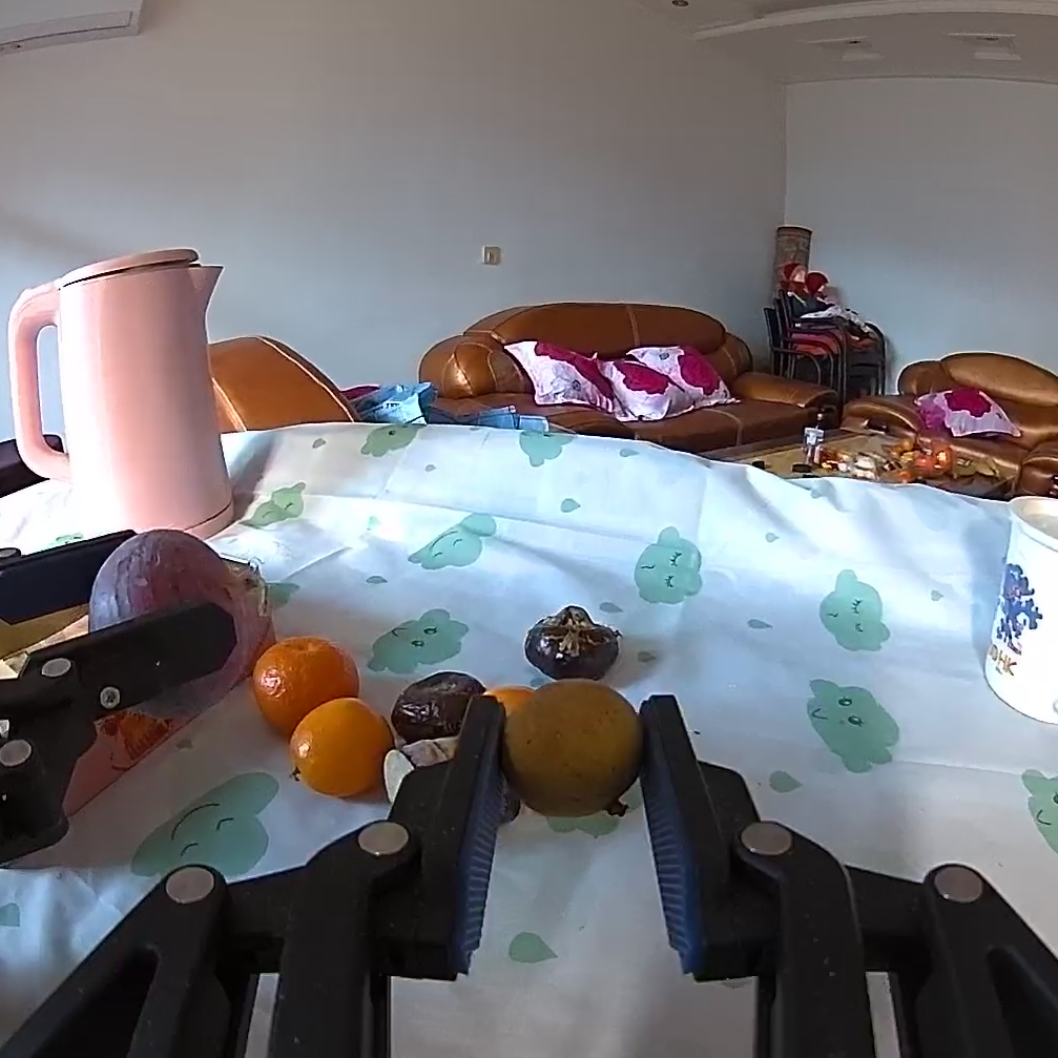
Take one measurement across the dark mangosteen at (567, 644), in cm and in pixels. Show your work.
Actual span ≈ 4.1 cm
Endpoints: (535, 623), (608, 671)
Apparent span = √((608 − 535)² + (671 − 623)²) = 87 px
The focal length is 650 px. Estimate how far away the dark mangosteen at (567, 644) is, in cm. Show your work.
Depth = focal length × actual span / apparent span = 650 × 4.1 / 87 = 30.6 cm
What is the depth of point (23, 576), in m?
0.135
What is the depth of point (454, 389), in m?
2.597
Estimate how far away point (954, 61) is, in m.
2.629
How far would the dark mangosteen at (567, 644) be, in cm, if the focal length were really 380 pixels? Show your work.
Depth = focal length × actual span / apparent span = 380 × 4.1 / 87 = 17.9 cm
